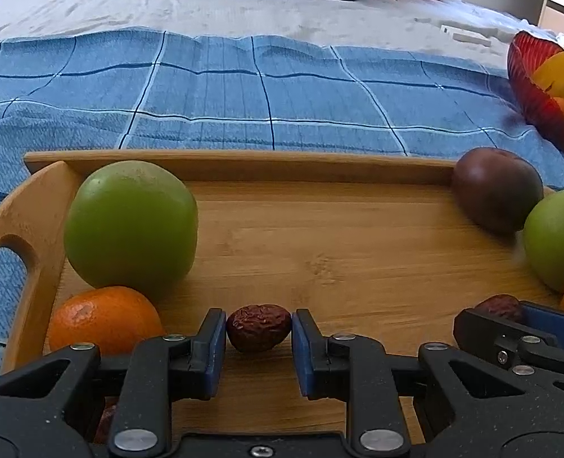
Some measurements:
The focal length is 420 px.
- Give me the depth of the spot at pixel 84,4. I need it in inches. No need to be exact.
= 27
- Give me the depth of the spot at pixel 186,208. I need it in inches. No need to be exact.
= 7
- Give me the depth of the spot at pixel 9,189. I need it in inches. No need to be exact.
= 9
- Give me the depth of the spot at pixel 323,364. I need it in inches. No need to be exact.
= 4
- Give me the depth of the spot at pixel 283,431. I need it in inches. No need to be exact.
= 6
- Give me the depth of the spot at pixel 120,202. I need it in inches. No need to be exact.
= 6
